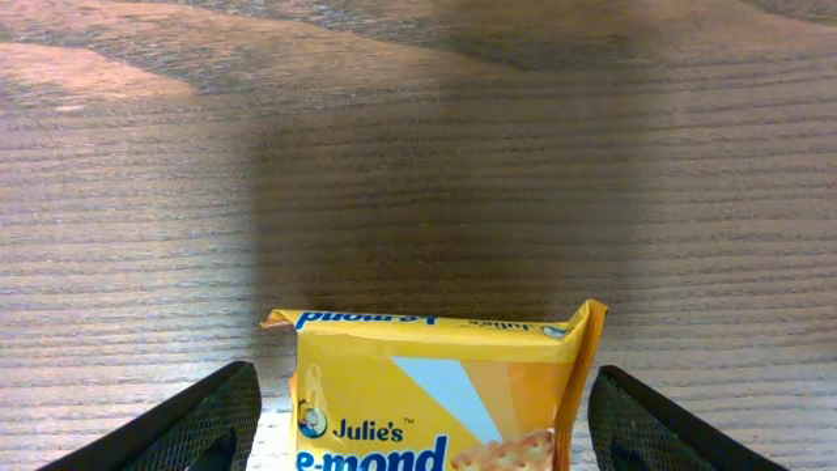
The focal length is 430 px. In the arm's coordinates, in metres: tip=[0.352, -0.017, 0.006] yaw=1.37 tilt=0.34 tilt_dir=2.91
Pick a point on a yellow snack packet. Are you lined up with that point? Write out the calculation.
Yellow snack packet: pixel (432, 393)
Where the gripper would land: (417, 386)
Offset right in the image ~ 0.004 m
Offset up in the image ~ 0.003 m
Image right, in the arm's axes = (cos(yaw), sin(yaw)) = (cos(1.37), sin(1.37)) = (0.199, 0.980)
Image up, in the arm's axes = (-sin(yaw), cos(yaw)) = (-0.980, 0.199)
Move = offset right * image right + offset up * image up = 0.004 * (0.199, 0.980) + 0.003 * (-0.980, 0.199) = (-0.002, 0.005) m
Goal = tip + move = (0.352, -0.017) + (-0.002, 0.005) = (0.350, -0.012) m
Distance to move = sqrt((-0.002)**2 + 0.005**2) = 0.005 m
Lined up (within 0.02 m)? 0.005 < 0.02, so yes
